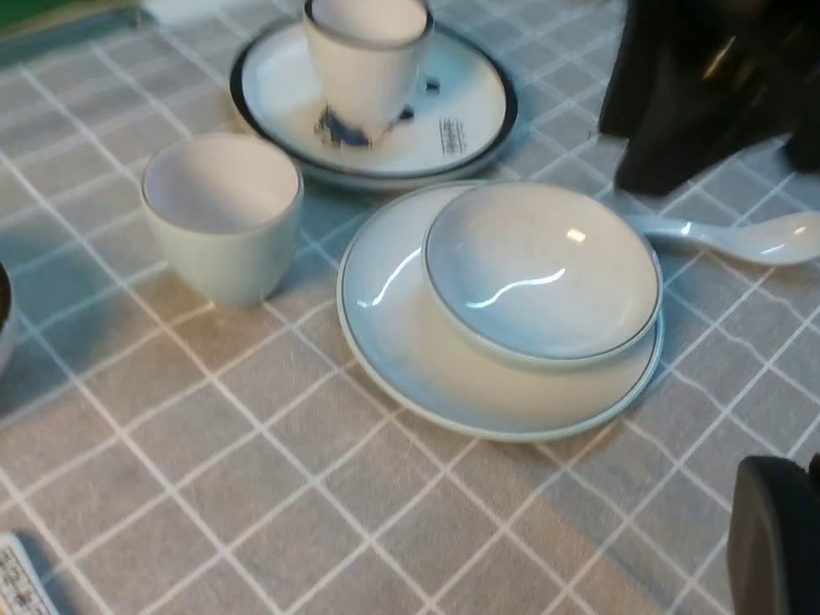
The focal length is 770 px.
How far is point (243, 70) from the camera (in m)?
0.53
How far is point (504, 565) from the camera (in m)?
0.35
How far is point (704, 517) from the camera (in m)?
0.39
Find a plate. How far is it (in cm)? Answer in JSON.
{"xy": [441, 143], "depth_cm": 52.1}
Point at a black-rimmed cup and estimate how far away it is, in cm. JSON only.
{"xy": [369, 35], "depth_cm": 48.5}
